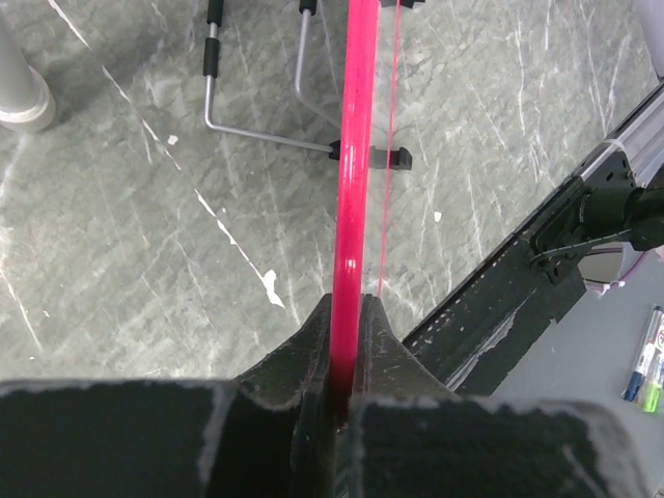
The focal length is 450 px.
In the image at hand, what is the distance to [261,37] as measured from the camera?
1.163 feet

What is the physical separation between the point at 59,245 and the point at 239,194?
0.12m

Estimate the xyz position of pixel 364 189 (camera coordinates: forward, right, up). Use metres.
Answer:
(0.094, 0.007, 0.013)

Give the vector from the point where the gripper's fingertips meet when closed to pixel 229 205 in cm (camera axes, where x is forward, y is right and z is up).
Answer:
(20.3, -8.5, 5.1)

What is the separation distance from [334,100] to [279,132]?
0.06m

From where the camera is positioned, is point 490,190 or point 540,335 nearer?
point 490,190

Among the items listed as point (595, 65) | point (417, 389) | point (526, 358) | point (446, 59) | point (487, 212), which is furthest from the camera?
point (595, 65)

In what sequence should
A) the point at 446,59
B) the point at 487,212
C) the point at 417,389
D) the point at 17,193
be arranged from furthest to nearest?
1. the point at 487,212
2. the point at 446,59
3. the point at 17,193
4. the point at 417,389

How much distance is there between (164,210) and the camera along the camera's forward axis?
333 millimetres

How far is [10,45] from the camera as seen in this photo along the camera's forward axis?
18.7 cm

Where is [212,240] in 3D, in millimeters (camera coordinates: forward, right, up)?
(347, -89, 7)

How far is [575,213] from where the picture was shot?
50.4cm

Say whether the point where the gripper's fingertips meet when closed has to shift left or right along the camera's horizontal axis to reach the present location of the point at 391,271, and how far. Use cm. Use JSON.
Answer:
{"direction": "right", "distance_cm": 4.9}

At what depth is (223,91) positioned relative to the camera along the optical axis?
0.34 meters

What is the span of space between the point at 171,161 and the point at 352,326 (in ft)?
0.92

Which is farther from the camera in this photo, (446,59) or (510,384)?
(510,384)

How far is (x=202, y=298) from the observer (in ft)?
1.14

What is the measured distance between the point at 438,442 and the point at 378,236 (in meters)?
0.38

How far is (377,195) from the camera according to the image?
404 mm

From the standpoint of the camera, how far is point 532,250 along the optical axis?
0.49 metres

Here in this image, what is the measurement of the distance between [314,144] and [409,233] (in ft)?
0.40

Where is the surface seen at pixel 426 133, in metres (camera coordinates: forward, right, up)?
(0.424, 0.092, 0.111)

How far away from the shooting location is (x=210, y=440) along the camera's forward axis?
0.03m

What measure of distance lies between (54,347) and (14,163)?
12.0 centimetres

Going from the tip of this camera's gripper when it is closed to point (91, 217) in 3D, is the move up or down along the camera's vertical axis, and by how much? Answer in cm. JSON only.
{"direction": "up", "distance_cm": 4.0}

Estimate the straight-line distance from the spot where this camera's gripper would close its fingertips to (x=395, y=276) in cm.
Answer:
27.4
